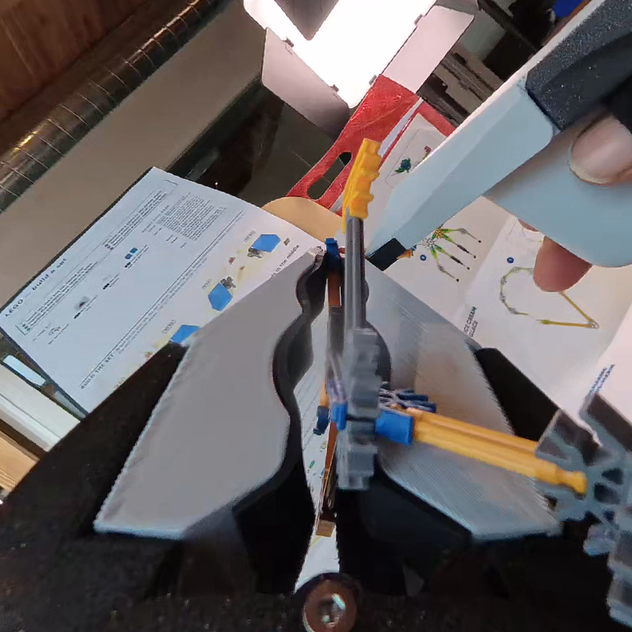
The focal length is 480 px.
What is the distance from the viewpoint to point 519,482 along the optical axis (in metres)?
0.070

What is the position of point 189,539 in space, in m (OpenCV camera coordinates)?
(-0.016, 0.029, 0.064)

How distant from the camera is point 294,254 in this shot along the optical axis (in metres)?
0.529

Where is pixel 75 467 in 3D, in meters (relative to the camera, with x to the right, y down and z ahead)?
(-0.036, 0.023, 0.074)

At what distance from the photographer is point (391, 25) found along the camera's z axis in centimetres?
64.8

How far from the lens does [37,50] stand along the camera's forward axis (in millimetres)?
3528

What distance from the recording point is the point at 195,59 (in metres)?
4.117

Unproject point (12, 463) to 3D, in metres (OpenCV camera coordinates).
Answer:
(-1.381, 0.675, 2.290)

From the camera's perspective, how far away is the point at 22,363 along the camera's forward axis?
12.289 ft

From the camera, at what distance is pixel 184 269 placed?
54.5 cm

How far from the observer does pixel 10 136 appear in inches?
143.31

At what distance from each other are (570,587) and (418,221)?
9.7 centimetres

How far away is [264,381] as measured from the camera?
0.089 metres
